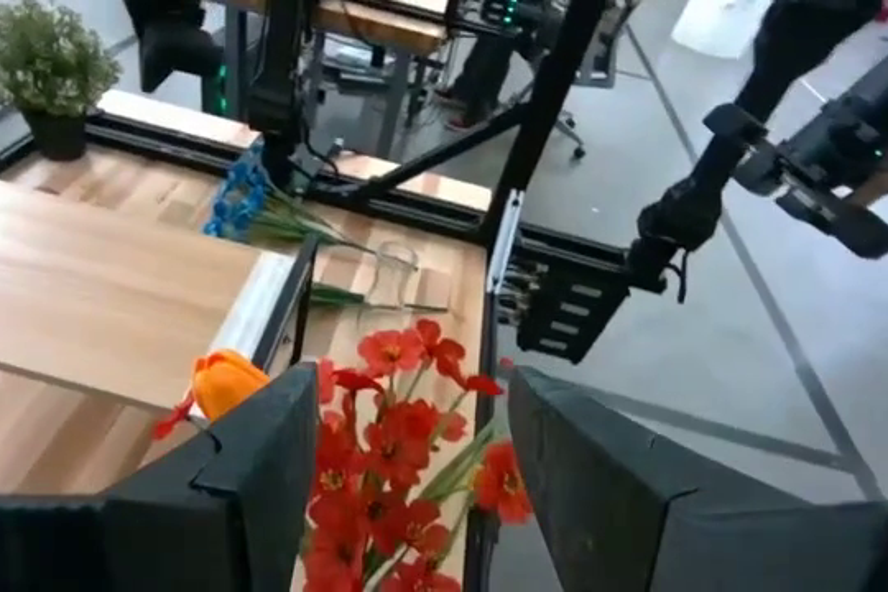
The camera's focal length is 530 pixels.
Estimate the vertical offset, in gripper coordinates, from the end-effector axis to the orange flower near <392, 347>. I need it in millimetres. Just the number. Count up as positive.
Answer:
-62
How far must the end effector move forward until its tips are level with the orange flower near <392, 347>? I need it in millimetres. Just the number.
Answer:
154
